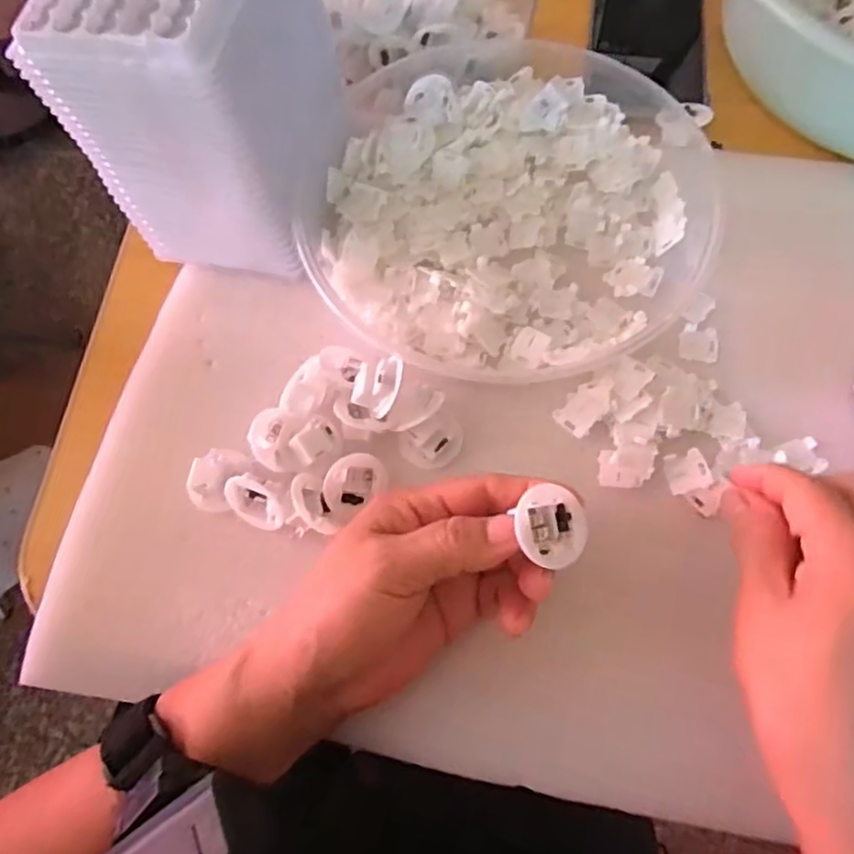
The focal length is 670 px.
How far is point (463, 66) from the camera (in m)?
0.365
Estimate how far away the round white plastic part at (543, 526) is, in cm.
27.0
